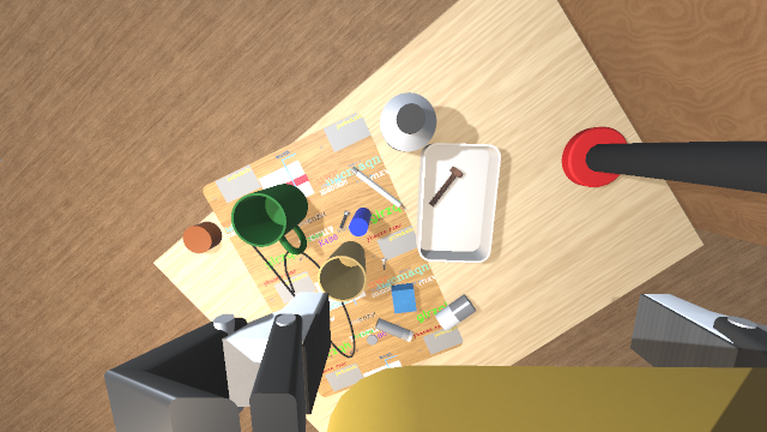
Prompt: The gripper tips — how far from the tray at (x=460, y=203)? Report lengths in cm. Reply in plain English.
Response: Distance from the claw tips to the tray at (x=460, y=203) is estimated at 40.8 cm.

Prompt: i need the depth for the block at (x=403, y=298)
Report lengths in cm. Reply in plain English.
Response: The camera depth at the block at (x=403, y=298) is 50.5 cm.

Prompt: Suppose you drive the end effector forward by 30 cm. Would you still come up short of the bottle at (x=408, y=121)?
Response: no

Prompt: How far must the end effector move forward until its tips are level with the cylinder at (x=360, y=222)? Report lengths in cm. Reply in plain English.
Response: For the fingertips to be even with the cylinder at (x=360, y=222), the arm must advance 32.1 cm.

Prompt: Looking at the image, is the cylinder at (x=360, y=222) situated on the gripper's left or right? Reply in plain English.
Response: The cylinder at (x=360, y=222) lies to the gripper's left.

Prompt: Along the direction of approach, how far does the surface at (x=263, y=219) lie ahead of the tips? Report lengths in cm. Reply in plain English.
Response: The surface at (x=263, y=219) lies ahead of the gripper tips, along the gripper axis, by 37.5 cm.

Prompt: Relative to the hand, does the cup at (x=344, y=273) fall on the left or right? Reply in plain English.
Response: Aligning the TCP with the cup at (x=344, y=273) requires a shift to the left.

